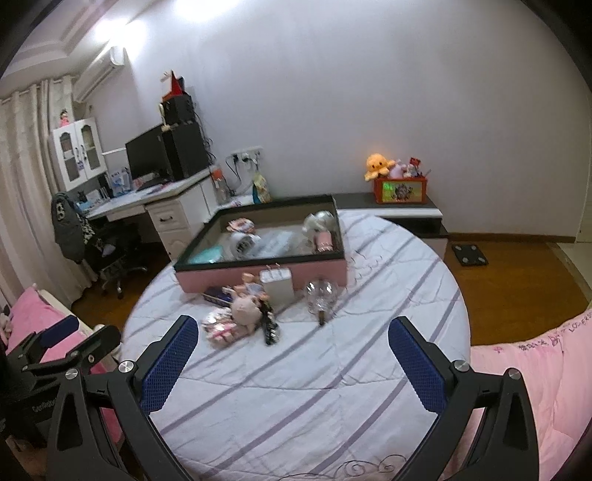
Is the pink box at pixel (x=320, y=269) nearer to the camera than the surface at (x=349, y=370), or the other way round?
the surface at (x=349, y=370)

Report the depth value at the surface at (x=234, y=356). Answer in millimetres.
254 millimeters

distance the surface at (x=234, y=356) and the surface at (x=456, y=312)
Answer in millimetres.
293 millimeters

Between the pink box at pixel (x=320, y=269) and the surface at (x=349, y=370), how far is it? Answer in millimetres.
148 millimeters

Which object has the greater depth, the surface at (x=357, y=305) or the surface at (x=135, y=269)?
the surface at (x=135, y=269)

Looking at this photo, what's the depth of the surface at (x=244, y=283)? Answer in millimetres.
319 millimeters

